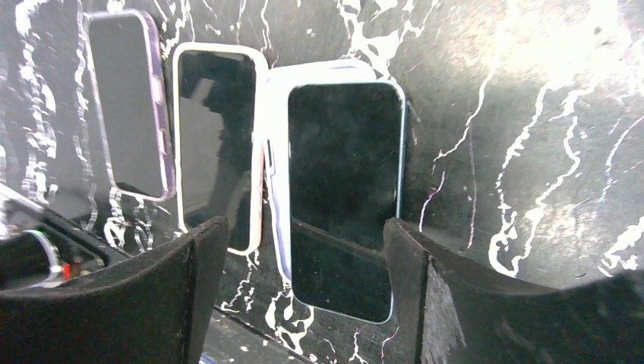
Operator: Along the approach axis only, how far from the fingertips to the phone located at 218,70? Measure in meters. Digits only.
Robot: 0.122
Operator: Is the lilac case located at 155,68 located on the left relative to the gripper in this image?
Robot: yes
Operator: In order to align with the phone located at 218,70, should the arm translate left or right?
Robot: left
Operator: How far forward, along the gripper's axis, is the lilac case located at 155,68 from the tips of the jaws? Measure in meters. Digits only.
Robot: 0.150
